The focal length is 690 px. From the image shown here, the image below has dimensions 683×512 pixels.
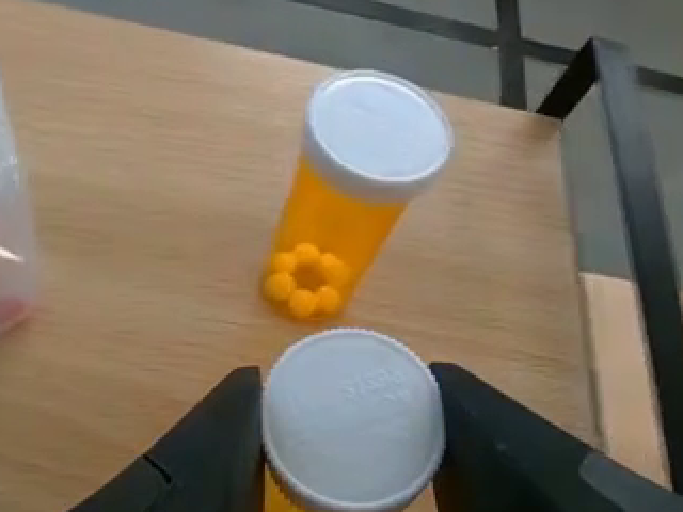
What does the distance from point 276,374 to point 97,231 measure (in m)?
0.095

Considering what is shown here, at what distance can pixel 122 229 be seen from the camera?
0.564ft

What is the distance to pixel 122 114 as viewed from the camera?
193 millimetres

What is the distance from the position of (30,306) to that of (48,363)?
0.55 inches

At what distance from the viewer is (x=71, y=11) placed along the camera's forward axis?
0.208 meters

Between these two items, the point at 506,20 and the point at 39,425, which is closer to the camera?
the point at 39,425

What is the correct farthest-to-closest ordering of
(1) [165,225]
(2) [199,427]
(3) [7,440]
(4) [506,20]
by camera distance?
(4) [506,20], (1) [165,225], (3) [7,440], (2) [199,427]

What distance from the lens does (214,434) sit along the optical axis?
79 millimetres

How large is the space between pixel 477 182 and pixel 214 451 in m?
0.149

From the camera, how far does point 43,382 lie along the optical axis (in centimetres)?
14.5

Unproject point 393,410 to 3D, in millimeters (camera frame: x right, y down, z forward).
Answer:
(7, 21, 93)

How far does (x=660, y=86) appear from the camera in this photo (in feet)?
6.288

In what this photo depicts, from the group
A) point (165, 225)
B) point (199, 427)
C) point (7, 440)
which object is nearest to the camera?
point (199, 427)

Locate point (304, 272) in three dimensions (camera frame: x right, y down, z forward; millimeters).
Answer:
(-9, 4, 159)

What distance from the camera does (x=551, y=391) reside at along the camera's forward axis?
0.178m

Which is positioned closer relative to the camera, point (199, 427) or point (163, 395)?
point (199, 427)

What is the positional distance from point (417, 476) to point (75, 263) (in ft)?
0.355

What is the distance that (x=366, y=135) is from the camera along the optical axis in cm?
12.2

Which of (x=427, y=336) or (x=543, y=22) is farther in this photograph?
(x=543, y=22)

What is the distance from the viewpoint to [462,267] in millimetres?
190

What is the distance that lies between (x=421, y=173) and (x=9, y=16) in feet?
0.494

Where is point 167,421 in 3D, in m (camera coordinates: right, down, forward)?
(-0.038, 0.036, 0.148)

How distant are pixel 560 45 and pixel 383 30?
49.6cm
